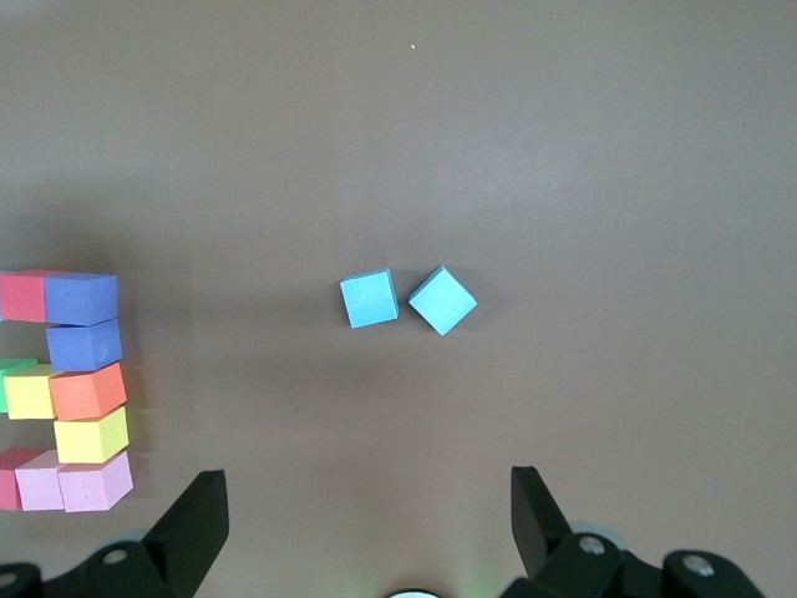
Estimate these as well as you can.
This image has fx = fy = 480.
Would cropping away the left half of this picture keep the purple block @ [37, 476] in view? no
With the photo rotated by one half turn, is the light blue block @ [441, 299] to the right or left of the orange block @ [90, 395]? left
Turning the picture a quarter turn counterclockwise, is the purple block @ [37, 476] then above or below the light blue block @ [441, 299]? below
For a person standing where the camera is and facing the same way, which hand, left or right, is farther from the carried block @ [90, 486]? right
